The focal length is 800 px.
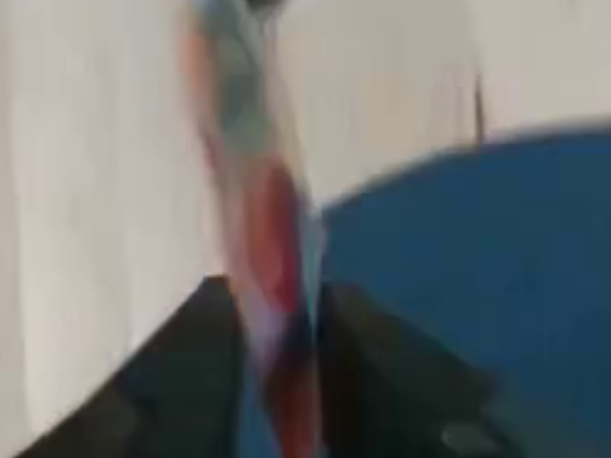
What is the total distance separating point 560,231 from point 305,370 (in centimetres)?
18.7

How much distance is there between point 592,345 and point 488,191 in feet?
0.189

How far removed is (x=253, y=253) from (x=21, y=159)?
255mm

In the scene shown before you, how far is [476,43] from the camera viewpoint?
290 millimetres

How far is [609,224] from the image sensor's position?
26.7 centimetres

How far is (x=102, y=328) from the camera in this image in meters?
0.305

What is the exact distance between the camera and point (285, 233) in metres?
0.103

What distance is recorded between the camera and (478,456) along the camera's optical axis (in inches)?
2.63

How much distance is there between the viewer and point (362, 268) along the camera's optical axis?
0.282 meters

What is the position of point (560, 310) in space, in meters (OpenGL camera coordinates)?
(0.079, -0.025, -0.265)

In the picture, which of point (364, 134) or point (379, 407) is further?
point (364, 134)

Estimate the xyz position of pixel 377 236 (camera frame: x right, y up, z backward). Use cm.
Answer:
(2.4, -0.2, -28.3)

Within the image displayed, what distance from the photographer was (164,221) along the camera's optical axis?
306 mm

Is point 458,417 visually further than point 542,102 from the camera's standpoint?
No

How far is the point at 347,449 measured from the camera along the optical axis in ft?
0.302

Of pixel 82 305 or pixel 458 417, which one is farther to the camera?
pixel 82 305

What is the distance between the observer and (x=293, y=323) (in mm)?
102

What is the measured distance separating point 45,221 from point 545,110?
0.636ft

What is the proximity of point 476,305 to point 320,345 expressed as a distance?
0.575ft

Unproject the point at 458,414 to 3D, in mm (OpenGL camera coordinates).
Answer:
(13, -16, -74)

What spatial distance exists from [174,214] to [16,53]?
0.110m
